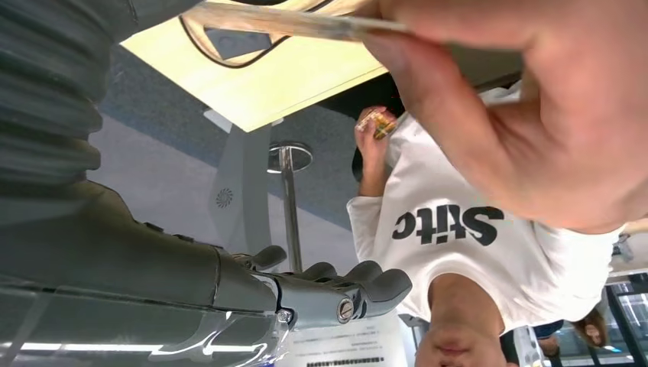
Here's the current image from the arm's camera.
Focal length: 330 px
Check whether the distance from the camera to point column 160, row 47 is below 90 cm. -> Yes.
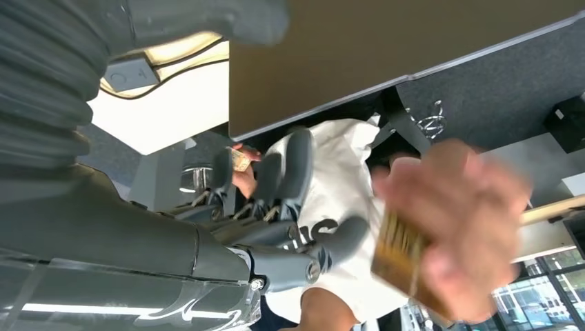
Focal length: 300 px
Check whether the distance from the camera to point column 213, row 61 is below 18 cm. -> No.
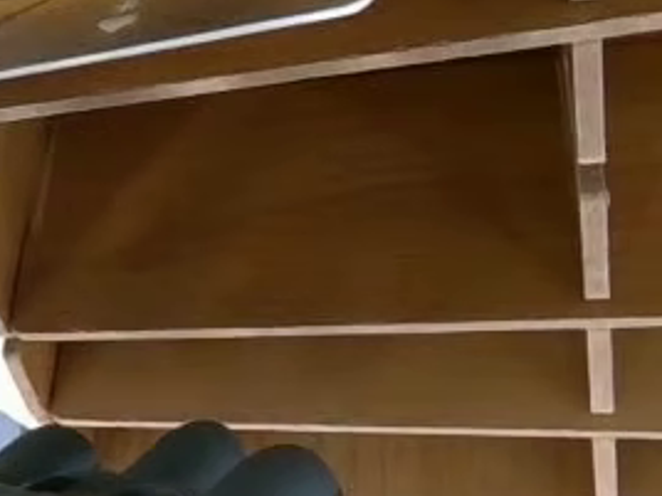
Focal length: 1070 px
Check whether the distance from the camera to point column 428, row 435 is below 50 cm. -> Yes.
